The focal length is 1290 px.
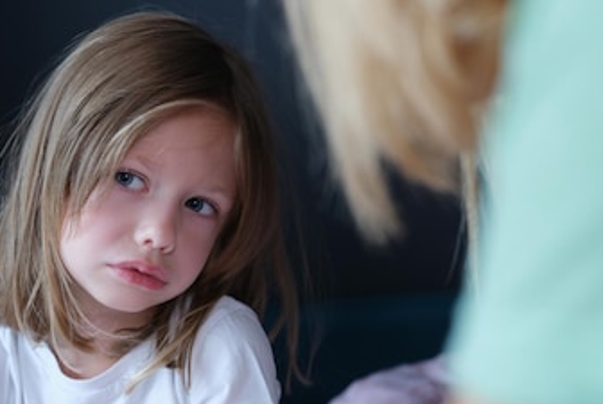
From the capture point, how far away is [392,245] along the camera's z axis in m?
2.54

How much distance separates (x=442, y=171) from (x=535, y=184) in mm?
195

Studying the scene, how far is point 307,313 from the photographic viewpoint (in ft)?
7.83

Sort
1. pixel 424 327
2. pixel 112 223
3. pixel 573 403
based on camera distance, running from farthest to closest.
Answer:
pixel 424 327 → pixel 112 223 → pixel 573 403

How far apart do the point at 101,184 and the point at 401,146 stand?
0.72 m

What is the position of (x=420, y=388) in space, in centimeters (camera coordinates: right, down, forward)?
(15, 24, 167)

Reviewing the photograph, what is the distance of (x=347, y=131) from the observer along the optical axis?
19.7 inches

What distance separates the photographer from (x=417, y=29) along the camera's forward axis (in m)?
0.45

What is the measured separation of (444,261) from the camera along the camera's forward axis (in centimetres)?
259

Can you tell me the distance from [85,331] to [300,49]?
29.0 inches

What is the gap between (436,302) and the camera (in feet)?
7.91

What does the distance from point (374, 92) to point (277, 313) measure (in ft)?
6.24

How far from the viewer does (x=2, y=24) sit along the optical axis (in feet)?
7.87

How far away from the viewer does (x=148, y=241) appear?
1.15 meters

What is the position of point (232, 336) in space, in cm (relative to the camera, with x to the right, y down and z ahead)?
(-6, 13, 121)

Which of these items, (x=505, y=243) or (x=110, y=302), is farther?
(x=110, y=302)

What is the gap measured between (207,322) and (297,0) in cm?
71

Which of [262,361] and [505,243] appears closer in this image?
[505,243]

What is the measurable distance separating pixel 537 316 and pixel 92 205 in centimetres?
87

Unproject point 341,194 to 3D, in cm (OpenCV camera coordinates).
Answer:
(8, -1, 256)

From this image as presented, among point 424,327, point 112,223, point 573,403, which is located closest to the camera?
point 573,403

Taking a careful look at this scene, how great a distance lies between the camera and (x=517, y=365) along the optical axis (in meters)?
0.36
